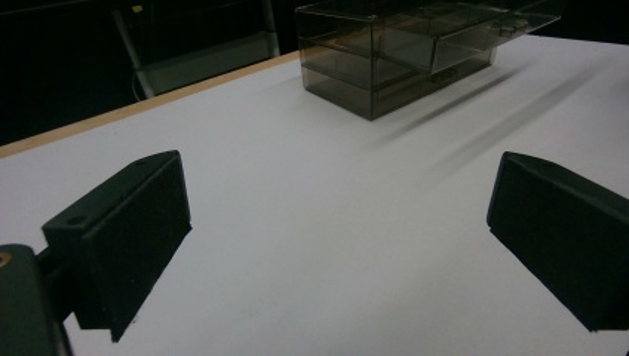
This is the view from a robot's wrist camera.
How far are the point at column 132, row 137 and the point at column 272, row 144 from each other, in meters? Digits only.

0.18

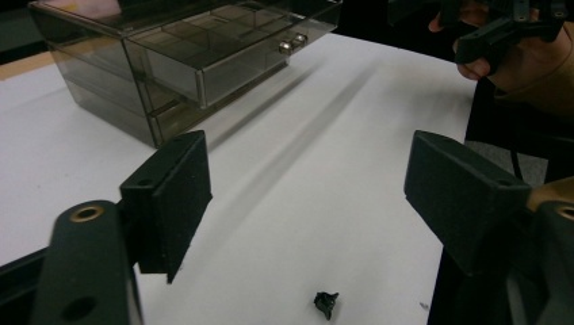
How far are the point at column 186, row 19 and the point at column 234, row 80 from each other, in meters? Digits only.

0.08

